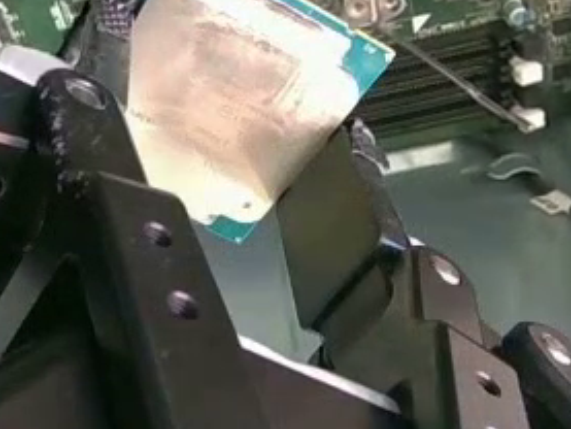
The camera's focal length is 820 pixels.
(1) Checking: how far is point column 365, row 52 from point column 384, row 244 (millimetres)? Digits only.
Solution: 36
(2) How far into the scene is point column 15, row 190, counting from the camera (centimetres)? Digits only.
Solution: 10.6
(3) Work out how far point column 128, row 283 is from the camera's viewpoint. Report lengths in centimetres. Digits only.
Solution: 7.8
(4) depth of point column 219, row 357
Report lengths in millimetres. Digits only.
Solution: 76
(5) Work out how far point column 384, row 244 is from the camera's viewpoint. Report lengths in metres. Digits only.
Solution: 0.129
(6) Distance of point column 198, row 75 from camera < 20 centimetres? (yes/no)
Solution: yes
